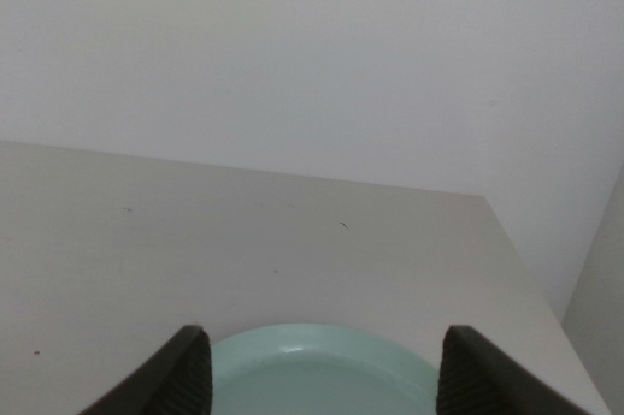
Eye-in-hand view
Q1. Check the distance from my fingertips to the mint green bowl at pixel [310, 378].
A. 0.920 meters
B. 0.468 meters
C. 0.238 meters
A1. C. 0.238 meters

